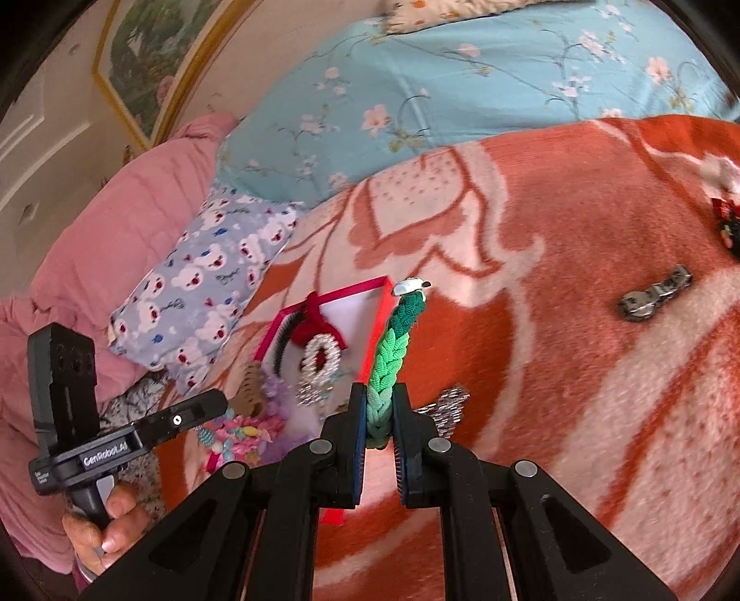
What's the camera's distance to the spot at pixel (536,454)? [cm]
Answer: 15.1 cm
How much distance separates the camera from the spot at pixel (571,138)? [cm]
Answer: 29.4 cm
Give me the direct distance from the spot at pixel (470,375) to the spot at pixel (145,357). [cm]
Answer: 64.9 cm
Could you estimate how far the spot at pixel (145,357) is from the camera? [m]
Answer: 0.485 m
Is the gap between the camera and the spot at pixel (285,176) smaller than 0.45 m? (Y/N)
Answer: N
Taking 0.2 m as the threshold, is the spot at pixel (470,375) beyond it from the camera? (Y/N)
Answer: Y
